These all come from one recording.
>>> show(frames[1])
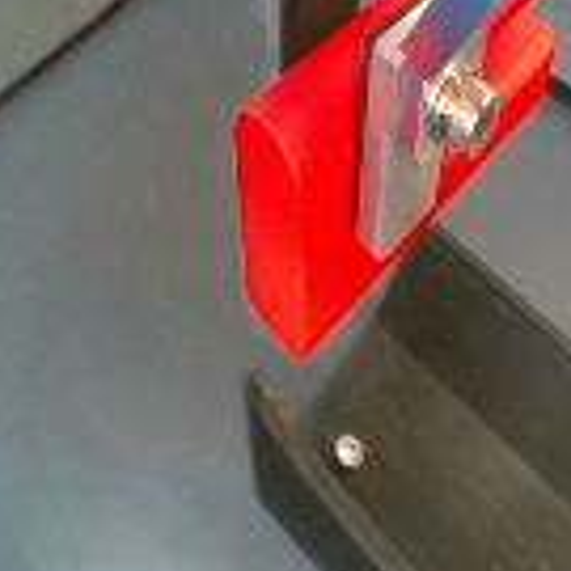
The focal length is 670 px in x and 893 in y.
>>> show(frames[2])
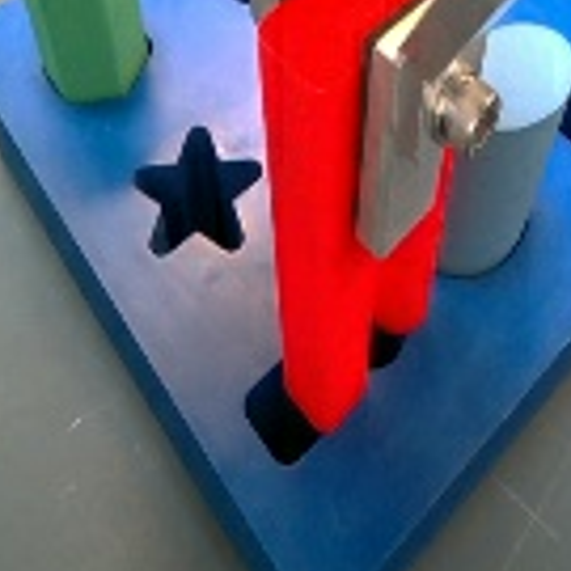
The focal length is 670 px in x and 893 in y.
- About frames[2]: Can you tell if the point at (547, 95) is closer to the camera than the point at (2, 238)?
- Yes.
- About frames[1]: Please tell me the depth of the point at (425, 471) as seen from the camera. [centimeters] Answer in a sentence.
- Looking through the camera, the point at (425, 471) is about 25.9 cm away.
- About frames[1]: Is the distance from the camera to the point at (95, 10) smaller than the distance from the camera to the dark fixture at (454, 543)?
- No.
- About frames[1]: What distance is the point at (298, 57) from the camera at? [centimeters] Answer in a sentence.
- As far as I can tell, the point at (298, 57) is 14.6 cm from the camera.
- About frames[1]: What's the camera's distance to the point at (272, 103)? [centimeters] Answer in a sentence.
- From the lens, the point at (272, 103) is about 13.5 cm away.
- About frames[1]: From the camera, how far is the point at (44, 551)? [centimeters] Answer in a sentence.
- The distance from the camera to the point at (44, 551) is 25.6 cm.
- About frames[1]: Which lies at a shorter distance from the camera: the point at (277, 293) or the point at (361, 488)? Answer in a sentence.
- In the depth comparison of the point at (277, 293) and the point at (361, 488), the closer one is the point at (277, 293).
